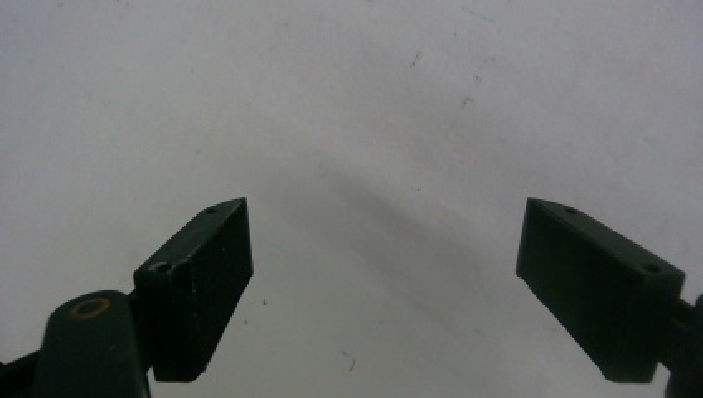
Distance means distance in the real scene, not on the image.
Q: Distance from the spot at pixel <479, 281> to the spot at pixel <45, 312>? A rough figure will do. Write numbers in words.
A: twenty-one centimetres
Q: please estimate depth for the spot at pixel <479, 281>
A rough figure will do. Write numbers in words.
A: fourteen centimetres
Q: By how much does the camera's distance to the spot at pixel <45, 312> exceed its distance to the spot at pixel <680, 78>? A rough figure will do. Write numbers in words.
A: five centimetres
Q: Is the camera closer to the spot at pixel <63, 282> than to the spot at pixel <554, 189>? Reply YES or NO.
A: NO
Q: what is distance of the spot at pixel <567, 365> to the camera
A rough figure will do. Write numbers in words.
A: thirteen centimetres
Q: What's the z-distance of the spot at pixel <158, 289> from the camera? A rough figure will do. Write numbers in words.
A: six centimetres
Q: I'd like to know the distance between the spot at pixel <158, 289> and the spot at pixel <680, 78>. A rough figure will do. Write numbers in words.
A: eighteen centimetres
